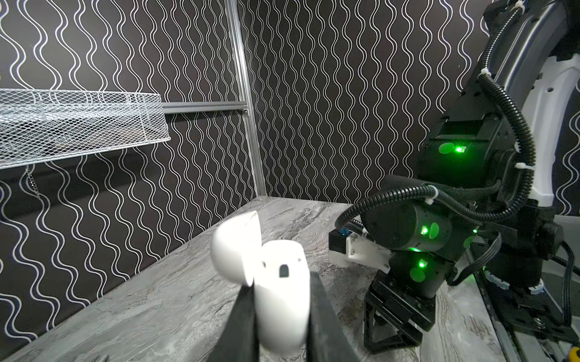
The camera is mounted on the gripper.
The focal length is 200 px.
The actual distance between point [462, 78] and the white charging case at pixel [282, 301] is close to 70.4 cm.
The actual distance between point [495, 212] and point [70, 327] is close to 69.8 cm.
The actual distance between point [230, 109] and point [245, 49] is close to 25.5 cm.
